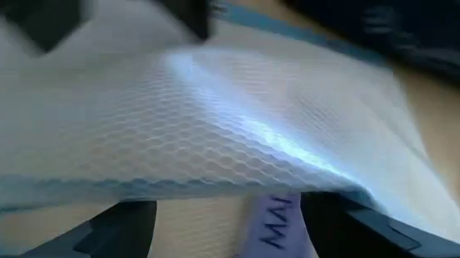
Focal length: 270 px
The side offset from the fingertips to the purple packet at x=278, y=230 works out to 3.2 cm to the right.
The purple packet at x=278, y=230 lies ahead of the gripper tips, along the gripper axis, by 3.6 cm.
